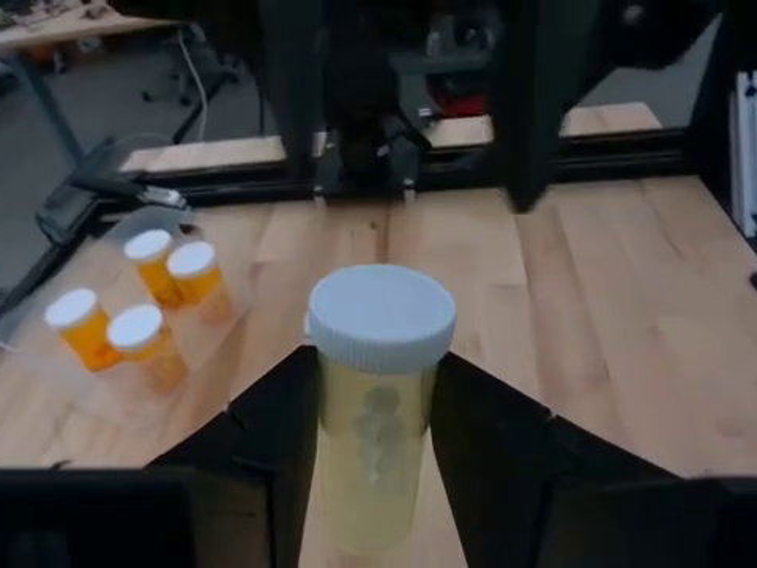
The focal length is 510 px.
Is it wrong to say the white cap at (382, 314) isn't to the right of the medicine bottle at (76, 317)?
yes
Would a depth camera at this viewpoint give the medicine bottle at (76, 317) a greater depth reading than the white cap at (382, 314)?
yes
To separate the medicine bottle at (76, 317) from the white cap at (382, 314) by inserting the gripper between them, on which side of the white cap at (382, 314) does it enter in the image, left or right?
left
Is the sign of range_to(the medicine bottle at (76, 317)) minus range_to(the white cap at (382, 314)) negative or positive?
positive
